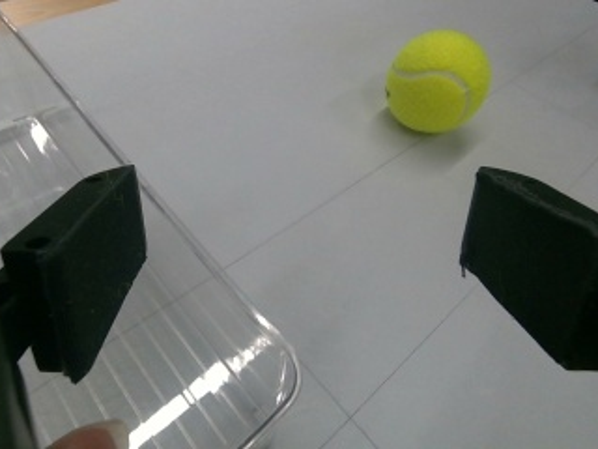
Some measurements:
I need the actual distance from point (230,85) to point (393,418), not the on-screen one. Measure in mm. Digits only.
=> 249
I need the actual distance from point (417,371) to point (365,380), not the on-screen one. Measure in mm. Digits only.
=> 26
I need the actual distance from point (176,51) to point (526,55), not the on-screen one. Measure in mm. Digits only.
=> 323
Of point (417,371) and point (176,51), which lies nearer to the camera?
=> point (417,371)
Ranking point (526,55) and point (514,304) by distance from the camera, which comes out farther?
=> point (526,55)
